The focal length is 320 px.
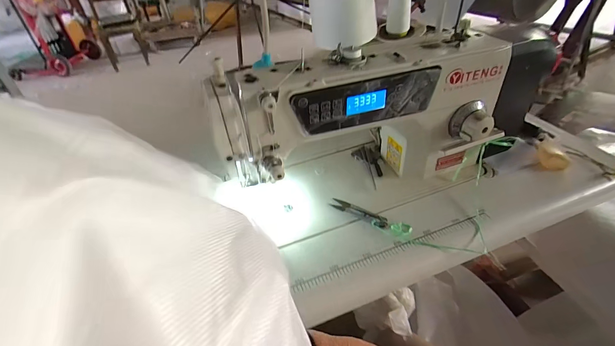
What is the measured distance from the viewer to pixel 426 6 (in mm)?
1044

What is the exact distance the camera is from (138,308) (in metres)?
0.150

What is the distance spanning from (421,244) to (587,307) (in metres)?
0.346

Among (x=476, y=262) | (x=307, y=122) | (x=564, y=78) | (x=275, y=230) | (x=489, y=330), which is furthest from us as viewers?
(x=564, y=78)

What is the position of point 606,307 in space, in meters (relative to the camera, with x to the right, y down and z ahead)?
(0.471, 0.212, 0.498)

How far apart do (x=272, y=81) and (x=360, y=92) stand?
109 millimetres

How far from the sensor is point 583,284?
52.7cm

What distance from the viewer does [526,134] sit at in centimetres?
54.5

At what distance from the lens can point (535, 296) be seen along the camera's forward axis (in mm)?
866

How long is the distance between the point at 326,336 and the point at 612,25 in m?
1.998

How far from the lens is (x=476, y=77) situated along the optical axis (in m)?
0.431

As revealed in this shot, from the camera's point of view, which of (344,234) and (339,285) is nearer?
(339,285)

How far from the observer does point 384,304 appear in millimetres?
551

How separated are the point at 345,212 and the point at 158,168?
0.272 m

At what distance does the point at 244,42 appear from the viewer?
1.938 metres

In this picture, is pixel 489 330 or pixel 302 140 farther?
pixel 489 330

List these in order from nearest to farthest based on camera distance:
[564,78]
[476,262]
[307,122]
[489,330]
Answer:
[307,122]
[489,330]
[476,262]
[564,78]

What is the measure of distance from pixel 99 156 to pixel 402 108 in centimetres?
34.6

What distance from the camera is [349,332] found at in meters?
0.618

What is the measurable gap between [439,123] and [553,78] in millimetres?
1358

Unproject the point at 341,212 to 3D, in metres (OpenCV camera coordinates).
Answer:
(0.053, 0.062, 0.489)

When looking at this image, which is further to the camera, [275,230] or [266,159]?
[275,230]

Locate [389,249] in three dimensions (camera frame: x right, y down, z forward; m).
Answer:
(0.111, 0.104, 0.431)
